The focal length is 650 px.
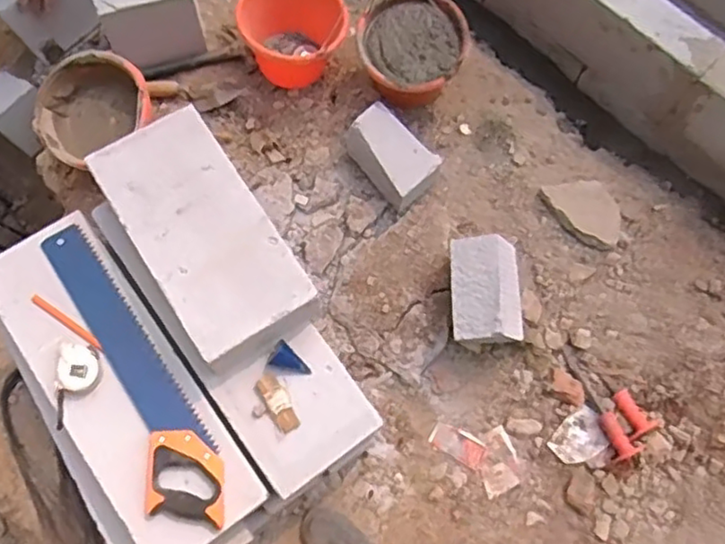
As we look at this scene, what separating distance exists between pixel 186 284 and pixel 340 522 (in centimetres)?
55.4

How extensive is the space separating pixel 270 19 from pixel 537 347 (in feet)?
3.135

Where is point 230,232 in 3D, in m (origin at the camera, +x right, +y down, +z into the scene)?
(-0.210, -0.062, 1.033)

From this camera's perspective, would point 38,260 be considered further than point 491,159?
No

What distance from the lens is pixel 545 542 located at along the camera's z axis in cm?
126.5

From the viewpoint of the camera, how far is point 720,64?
4.278 feet

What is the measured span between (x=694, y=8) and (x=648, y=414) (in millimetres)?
993

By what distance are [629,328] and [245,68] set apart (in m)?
1.047

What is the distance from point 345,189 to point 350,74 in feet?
0.983

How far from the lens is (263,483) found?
1015 millimetres

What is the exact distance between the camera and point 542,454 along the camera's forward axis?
1.319 meters

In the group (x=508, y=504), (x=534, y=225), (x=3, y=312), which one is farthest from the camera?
(x=534, y=225)

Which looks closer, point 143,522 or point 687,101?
point 143,522

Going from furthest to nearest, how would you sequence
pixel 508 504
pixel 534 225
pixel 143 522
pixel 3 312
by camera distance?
pixel 534 225, pixel 508 504, pixel 3 312, pixel 143 522

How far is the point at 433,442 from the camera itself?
4.327ft

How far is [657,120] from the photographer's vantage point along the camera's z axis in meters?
1.476

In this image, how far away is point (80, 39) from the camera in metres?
1.607

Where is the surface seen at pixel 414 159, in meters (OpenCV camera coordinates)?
(0.111, -0.239, 1.383)

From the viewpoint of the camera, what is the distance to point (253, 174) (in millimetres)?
1462

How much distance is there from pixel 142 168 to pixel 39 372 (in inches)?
14.40

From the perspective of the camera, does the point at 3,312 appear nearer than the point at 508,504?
Yes

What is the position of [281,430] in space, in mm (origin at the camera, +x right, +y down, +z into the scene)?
(-129, 251, 1031)

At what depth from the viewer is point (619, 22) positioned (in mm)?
1385
